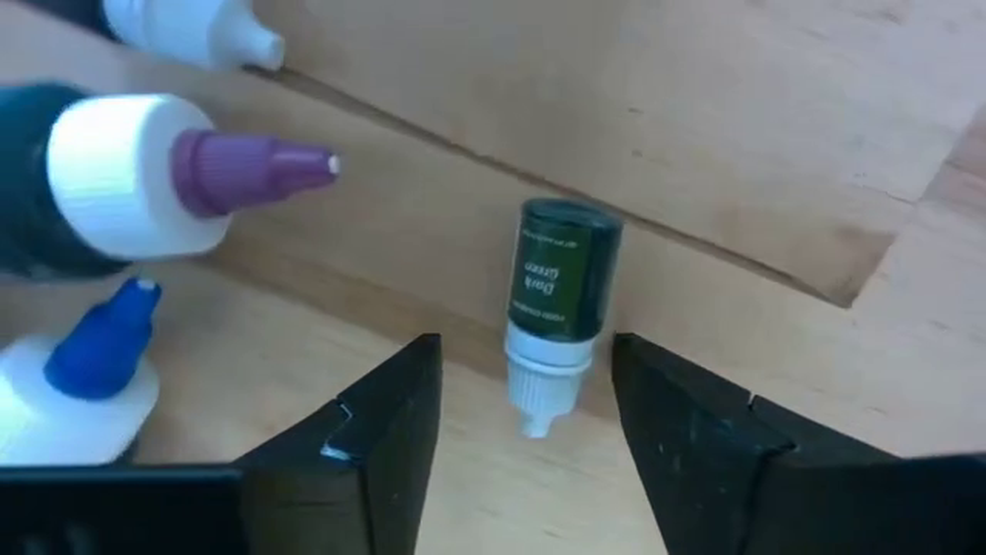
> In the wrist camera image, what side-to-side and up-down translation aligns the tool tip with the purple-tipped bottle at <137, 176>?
left by 6.7 centimeters, up by 4.3 centimeters
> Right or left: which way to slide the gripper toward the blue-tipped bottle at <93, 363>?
left
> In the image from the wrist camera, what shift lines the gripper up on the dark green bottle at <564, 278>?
right by 0.2 centimeters, up by 2.5 centimeters
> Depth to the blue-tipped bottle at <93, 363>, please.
approx. 9.1 centimeters
